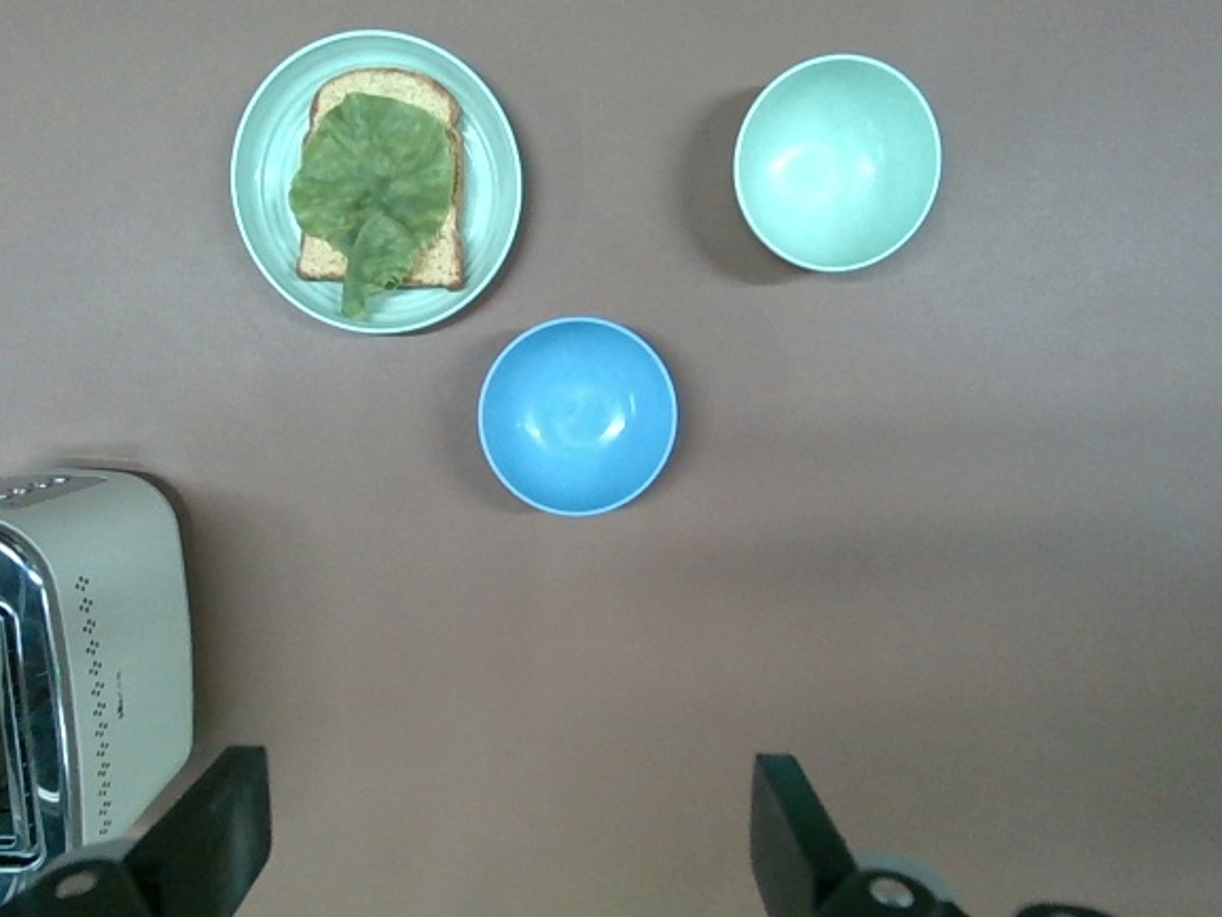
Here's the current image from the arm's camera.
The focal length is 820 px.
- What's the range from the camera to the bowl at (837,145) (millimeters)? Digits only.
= 566
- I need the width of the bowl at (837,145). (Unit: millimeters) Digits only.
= 133
